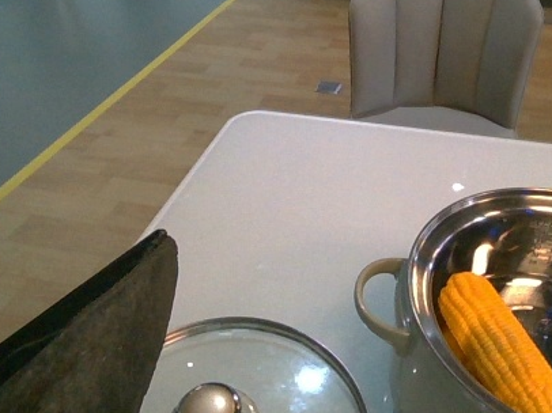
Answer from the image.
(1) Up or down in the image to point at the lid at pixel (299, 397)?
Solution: down
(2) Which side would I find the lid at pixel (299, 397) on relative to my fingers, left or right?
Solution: left
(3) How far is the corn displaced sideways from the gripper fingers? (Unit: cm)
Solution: right by 9.2 centimeters
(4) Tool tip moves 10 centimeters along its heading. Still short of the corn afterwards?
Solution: yes
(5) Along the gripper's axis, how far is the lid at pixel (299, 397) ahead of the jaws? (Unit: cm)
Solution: 20.6 centimeters
